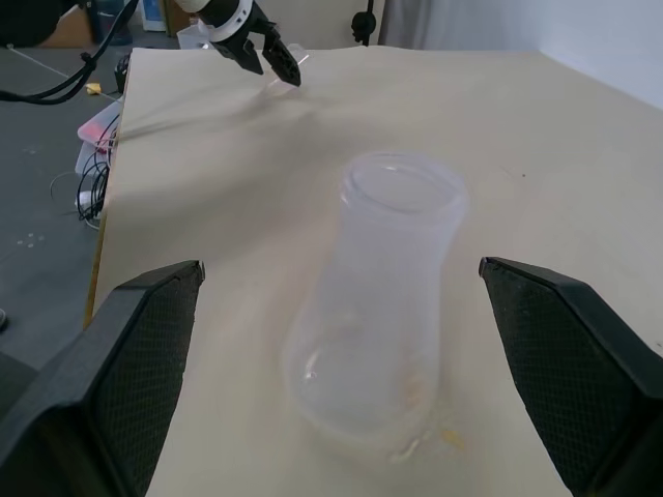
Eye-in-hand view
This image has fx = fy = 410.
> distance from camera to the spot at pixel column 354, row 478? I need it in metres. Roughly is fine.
Somewhere near 0.18 metres.
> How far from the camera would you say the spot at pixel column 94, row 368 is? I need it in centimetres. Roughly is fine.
Looks like 6 centimetres.
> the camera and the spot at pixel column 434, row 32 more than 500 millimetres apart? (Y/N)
Y
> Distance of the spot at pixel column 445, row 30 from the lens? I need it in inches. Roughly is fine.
Somewhere near 41 inches.
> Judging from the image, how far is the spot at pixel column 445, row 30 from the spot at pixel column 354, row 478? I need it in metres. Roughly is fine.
The distance is about 1.11 metres.
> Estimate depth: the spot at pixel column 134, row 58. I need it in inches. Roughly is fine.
That's 22 inches.
